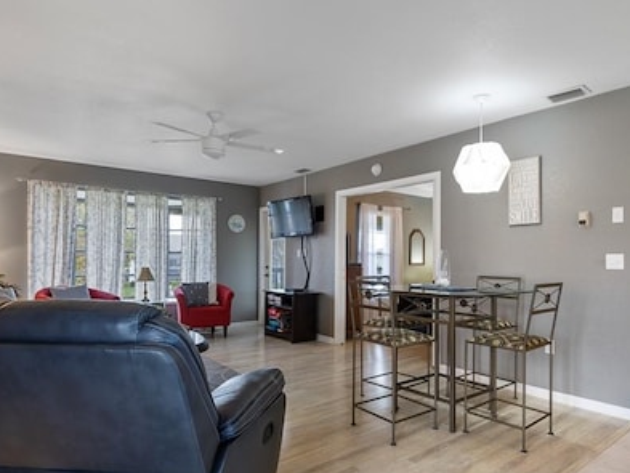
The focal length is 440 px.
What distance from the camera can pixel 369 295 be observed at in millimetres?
3483

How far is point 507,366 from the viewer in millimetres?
3911

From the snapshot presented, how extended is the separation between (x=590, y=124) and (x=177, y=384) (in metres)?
3.61

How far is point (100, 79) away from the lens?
11.4ft

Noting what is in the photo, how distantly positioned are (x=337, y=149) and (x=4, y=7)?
3503mm

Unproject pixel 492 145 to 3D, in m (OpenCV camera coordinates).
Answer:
(1.30, -0.66, 3.18)

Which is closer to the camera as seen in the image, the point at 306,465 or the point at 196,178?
the point at 306,465

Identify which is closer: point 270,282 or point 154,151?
point 154,151

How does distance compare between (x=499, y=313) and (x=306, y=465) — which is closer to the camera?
(x=306, y=465)

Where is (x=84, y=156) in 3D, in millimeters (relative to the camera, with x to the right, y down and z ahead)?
(-3020, -1035, 6123)

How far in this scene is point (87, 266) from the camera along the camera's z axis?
6522 mm

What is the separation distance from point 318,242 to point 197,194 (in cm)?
227

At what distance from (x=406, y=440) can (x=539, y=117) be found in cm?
290

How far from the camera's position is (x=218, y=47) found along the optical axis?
9.53 feet

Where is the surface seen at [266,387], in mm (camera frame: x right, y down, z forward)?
(-204, 656, 1889)

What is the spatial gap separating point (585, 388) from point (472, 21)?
9.39 feet

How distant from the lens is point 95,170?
6.69 metres

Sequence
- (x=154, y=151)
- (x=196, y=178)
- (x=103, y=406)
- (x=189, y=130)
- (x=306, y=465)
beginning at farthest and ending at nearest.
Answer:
(x=196, y=178), (x=154, y=151), (x=189, y=130), (x=306, y=465), (x=103, y=406)

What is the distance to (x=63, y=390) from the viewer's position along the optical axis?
4.43 ft

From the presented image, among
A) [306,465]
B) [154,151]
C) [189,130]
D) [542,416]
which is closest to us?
[306,465]

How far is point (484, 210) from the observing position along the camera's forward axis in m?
4.18

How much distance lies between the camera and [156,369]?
4.23 ft

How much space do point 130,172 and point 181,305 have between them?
7.12 ft
